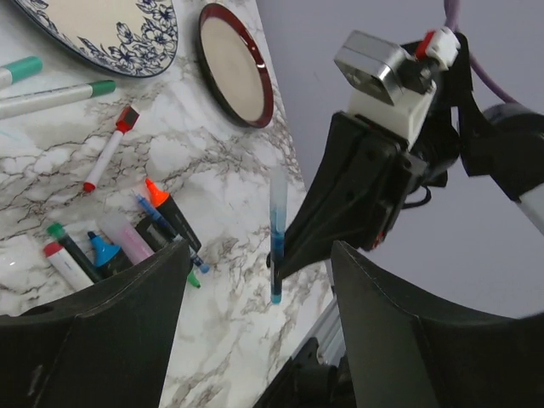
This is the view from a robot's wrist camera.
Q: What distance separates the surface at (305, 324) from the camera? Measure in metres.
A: 0.598
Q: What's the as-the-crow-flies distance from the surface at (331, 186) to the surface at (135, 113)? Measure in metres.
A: 0.224
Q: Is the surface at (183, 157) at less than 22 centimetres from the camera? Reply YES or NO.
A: NO.
